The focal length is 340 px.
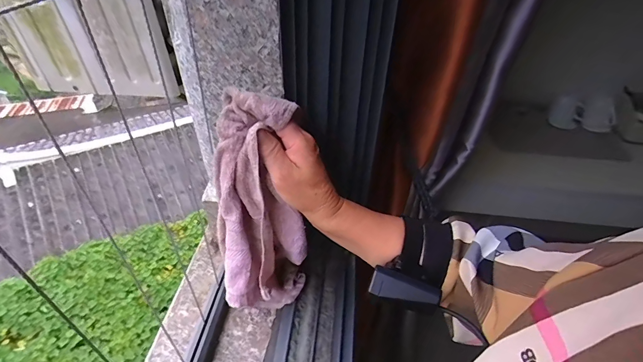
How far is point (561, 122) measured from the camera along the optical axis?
1.187m

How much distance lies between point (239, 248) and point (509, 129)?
1066mm

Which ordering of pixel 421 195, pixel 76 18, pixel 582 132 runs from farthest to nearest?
pixel 582 132 > pixel 421 195 > pixel 76 18

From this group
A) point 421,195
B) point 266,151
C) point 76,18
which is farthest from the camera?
point 421,195

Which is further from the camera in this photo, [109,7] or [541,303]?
[109,7]

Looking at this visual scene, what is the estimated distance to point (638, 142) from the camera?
43.45 inches

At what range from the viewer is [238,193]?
366 millimetres

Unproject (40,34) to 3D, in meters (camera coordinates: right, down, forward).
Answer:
(-0.469, -0.245, 0.576)

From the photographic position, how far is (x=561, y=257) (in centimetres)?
27.8

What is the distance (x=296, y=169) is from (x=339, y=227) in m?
0.078

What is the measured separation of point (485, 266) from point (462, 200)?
707mm

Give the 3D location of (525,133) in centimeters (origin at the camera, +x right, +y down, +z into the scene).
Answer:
(69.5, -16.2, 117.3)

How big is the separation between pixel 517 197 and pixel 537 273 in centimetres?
80.0

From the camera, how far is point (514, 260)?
30.2 cm

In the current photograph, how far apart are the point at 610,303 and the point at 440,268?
161mm

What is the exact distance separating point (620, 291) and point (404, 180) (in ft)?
1.683

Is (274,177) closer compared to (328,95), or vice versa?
(274,177)

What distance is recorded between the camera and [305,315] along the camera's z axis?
0.503 m

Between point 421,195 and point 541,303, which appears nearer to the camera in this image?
point 541,303

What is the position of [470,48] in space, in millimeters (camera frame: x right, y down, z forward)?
(245, -218, 565)

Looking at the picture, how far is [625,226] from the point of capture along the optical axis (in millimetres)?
969

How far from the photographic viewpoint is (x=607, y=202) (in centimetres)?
93.9

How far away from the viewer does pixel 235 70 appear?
1.323 feet
